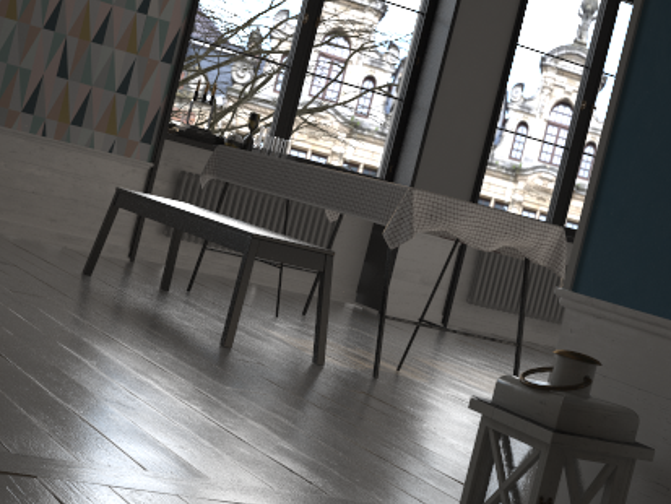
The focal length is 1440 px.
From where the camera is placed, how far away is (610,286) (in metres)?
3.44

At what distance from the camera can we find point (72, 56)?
8.14 metres

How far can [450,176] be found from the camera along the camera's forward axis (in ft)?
31.3

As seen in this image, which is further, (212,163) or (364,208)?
(212,163)

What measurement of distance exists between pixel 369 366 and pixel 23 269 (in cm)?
165

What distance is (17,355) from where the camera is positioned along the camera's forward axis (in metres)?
4.16

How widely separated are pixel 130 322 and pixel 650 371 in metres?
2.78

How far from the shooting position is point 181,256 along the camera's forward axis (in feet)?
29.5

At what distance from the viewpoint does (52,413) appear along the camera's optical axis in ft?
11.4

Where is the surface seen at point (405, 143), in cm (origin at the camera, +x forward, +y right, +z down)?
(950, 46, -72)

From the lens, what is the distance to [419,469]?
407cm

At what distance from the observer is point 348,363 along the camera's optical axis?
6162 mm

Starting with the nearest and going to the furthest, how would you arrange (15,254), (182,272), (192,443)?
(192,443) < (15,254) < (182,272)

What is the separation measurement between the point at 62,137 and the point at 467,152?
281 cm

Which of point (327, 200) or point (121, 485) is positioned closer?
point (121, 485)

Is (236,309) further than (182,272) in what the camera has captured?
No

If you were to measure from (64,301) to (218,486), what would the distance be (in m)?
2.73

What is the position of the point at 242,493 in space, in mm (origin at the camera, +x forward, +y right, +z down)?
(3169, -204, 525)

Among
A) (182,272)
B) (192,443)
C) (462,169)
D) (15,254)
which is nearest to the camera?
(192,443)

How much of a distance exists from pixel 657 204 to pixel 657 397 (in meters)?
0.45

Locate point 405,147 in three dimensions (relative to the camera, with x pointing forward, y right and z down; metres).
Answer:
(9.49, 0.46, -0.69)

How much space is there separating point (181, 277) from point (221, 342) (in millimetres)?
2727

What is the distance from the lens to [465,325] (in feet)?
33.2
